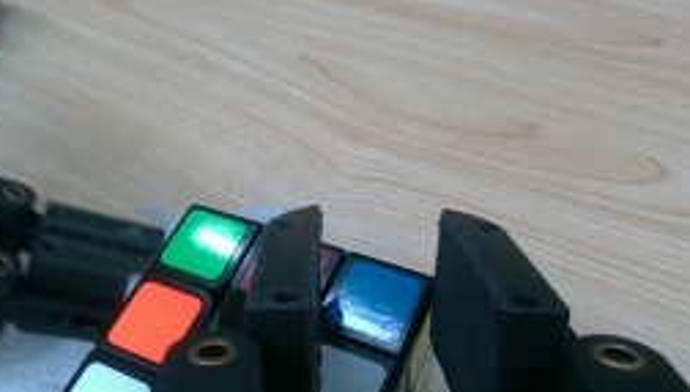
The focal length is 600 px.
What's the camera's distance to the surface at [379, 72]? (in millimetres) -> 236
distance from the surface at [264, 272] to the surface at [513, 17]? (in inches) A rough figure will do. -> 8
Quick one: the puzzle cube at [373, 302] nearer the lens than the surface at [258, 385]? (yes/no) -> no
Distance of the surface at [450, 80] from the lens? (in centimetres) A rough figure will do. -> 23
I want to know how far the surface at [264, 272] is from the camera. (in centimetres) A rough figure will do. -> 8
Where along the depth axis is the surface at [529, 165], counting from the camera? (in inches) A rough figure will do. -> 8
